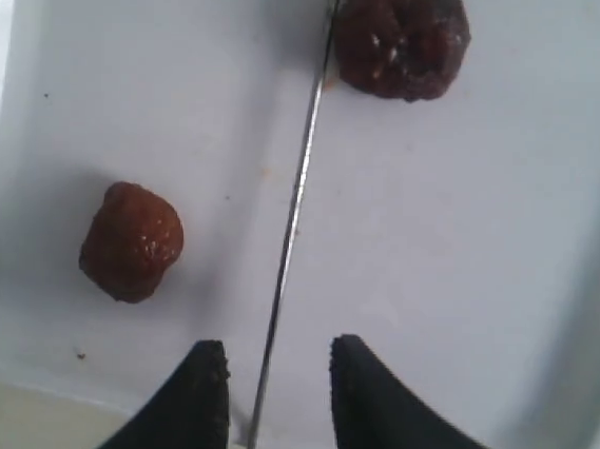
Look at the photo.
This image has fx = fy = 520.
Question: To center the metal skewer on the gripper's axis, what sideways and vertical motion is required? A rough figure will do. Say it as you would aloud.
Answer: one centimetre to the right, six centimetres up

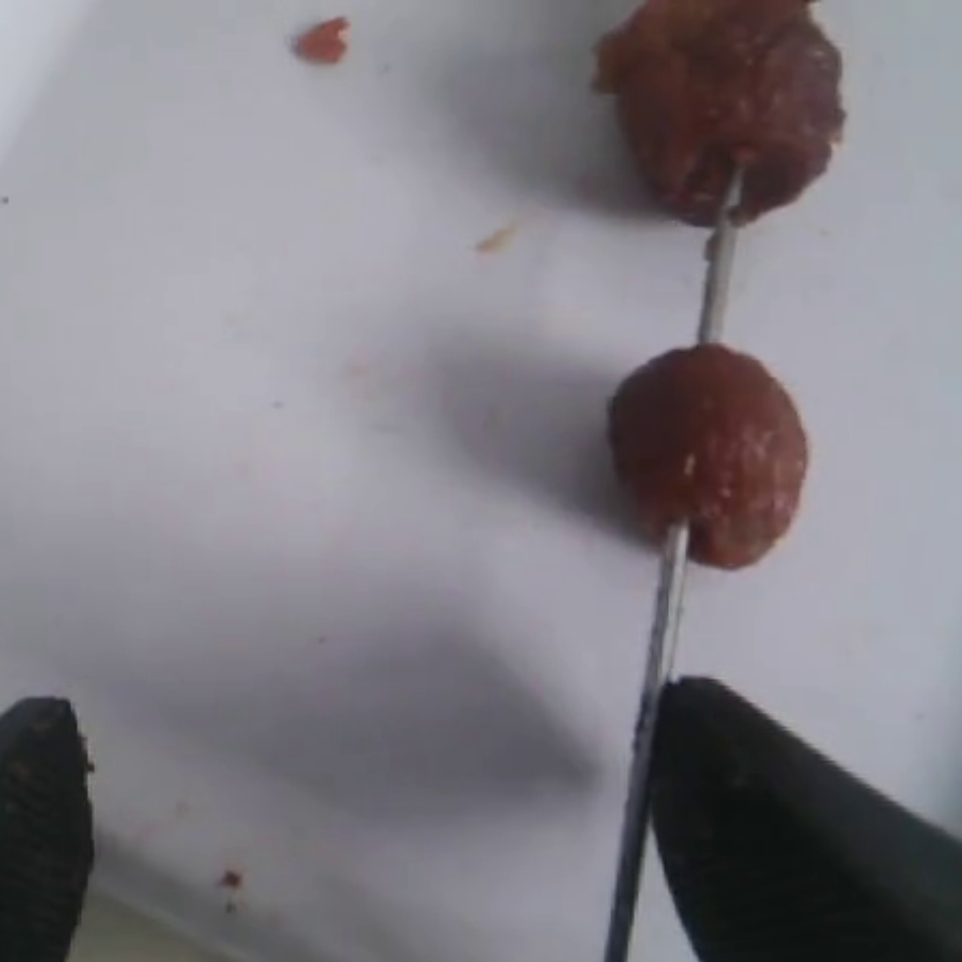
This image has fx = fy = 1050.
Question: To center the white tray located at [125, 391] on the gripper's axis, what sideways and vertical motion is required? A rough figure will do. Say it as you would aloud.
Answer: three centimetres to the left, three centimetres up

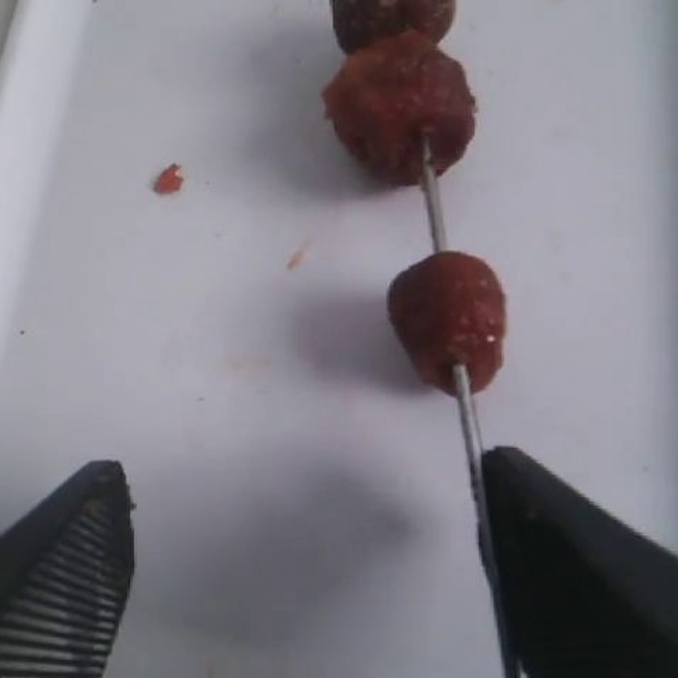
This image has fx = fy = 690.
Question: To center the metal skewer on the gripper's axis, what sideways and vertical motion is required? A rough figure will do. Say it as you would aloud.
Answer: three centimetres to the right, five centimetres up

